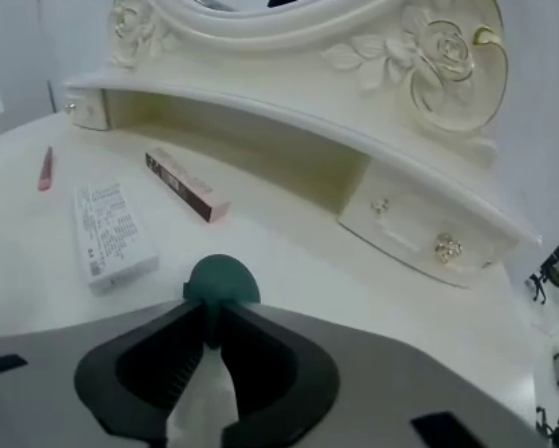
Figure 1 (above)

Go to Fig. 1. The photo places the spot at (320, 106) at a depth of 23.6 cm.
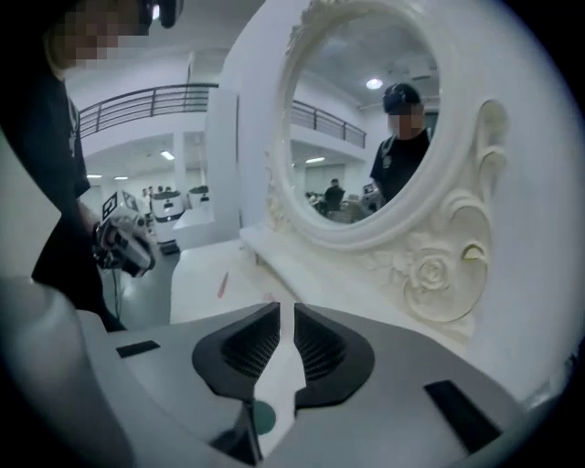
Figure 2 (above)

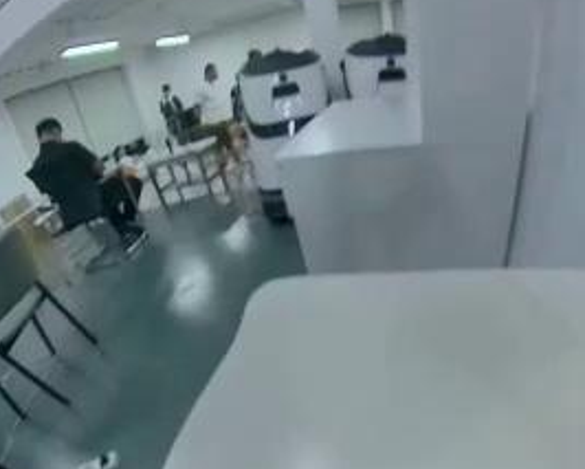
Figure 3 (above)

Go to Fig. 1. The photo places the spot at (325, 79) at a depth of 21.9 cm.
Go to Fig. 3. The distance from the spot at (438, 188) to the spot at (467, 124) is 16.4 cm.
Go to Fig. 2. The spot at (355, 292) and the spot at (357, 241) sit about 10.3 cm from each other.
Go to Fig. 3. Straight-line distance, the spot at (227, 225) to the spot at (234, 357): 253.6 cm.
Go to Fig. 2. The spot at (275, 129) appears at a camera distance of 43.2 cm.
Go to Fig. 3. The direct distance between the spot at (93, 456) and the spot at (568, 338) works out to 161.0 cm.
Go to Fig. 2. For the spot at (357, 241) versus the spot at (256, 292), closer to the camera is the spot at (357, 241).
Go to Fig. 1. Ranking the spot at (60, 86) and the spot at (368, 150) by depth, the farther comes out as the spot at (60, 86).
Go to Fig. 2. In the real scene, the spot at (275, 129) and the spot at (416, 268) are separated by 56.3 cm, point to point.
